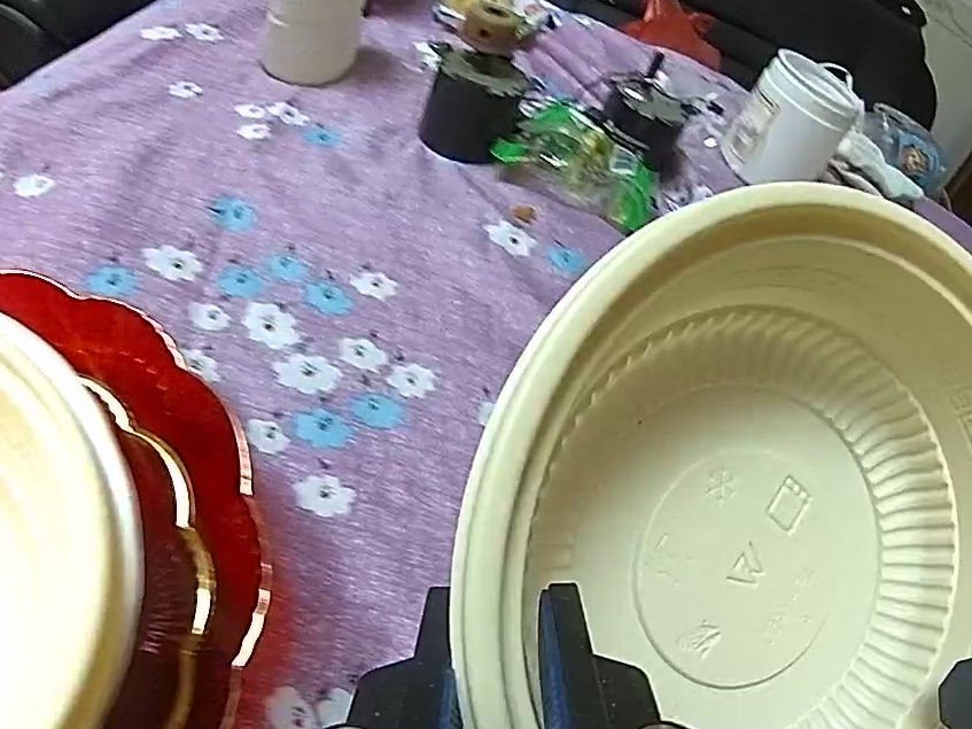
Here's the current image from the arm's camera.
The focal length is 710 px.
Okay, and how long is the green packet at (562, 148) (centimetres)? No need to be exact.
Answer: 10 centimetres.
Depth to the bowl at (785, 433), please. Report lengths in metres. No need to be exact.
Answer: The camera is 0.16 metres from the bowl at (785, 433).
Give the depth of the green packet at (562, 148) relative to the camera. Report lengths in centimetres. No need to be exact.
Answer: It's 42 centimetres away.
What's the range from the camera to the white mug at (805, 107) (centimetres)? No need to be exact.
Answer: Around 47 centimetres.
